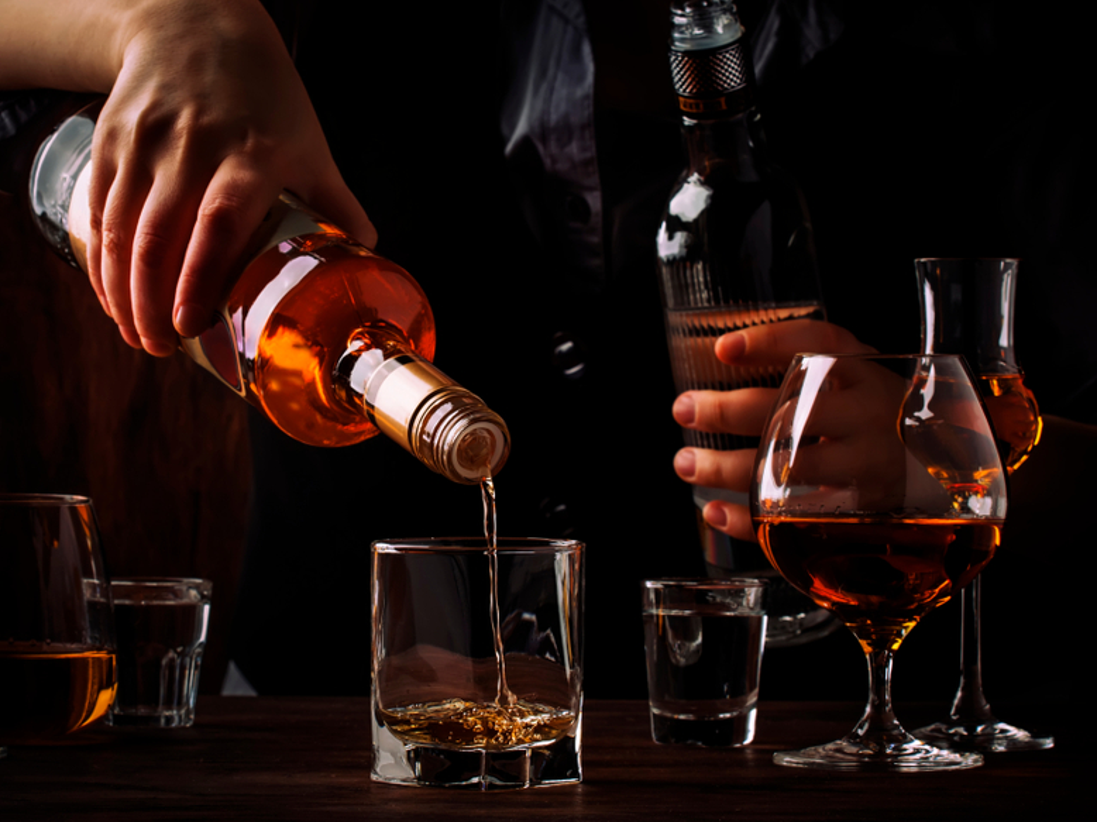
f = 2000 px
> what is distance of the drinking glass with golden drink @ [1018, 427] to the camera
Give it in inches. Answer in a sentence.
Seen from the camera, the drinking glass with golden drink @ [1018, 427] lies at a depth of 32.2 inches.
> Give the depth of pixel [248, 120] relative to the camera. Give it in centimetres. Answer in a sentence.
The range from the camera to pixel [248, 120] is 81.1 centimetres.
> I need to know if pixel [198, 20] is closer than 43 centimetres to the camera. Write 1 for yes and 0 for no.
0
